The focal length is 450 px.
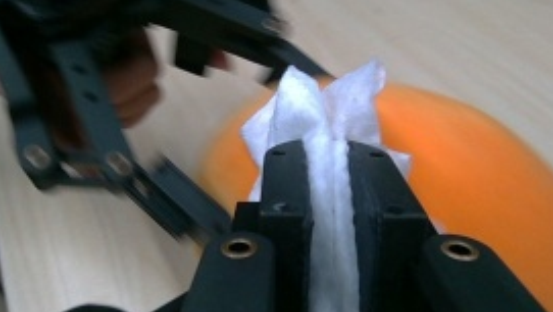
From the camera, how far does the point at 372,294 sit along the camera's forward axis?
76 millimetres

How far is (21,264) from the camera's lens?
243mm

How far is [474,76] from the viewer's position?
346 mm

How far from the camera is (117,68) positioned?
0.602ft

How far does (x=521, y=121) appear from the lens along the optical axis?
1.024ft

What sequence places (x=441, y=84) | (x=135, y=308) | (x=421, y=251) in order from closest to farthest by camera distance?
1. (x=421, y=251)
2. (x=135, y=308)
3. (x=441, y=84)

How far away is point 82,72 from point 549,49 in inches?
14.81

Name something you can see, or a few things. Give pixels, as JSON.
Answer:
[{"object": "white wipe", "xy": [327, 119]}]

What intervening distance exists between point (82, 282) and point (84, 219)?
4.1cm

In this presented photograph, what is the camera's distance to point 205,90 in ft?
1.110

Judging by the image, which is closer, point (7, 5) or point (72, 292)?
point (7, 5)

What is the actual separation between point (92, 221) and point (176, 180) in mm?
151

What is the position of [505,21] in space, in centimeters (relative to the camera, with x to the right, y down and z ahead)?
(20.8, -12.3, 39.7)

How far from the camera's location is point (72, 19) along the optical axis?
5.70 inches

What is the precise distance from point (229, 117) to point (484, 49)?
0.733 feet

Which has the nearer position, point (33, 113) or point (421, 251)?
point (421, 251)

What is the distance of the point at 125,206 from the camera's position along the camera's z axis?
267 millimetres

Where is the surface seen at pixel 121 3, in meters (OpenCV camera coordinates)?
(-0.056, -0.056, 0.160)
